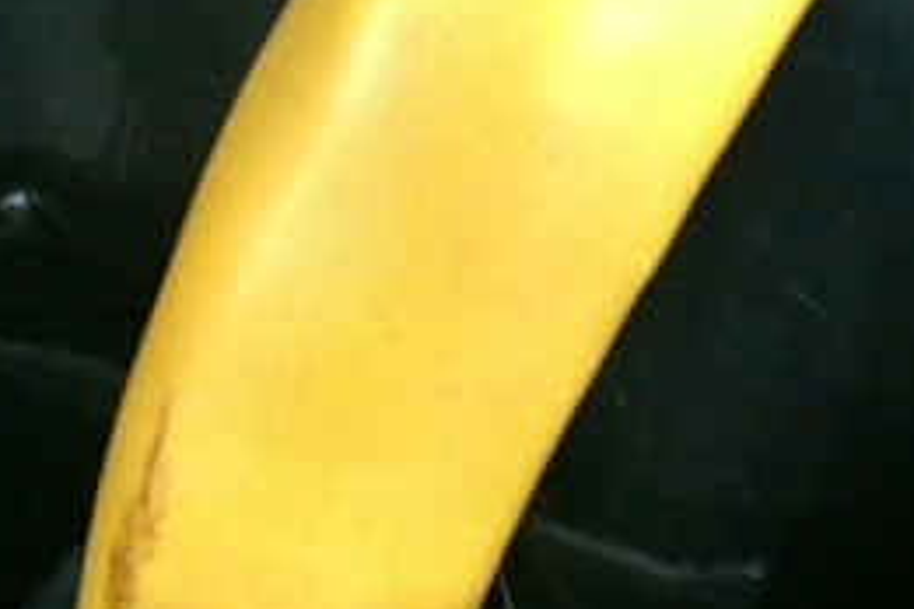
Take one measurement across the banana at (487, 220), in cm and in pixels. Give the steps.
True size ≈ 3.9 cm
Edge pixels: (231, 109), (639, 287)
Size in the image = sqrt((639 - 231)^2 + (287 - 109)^2) = 445 px
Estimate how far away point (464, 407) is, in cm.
11.7
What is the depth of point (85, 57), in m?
0.170
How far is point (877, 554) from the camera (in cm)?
17.5
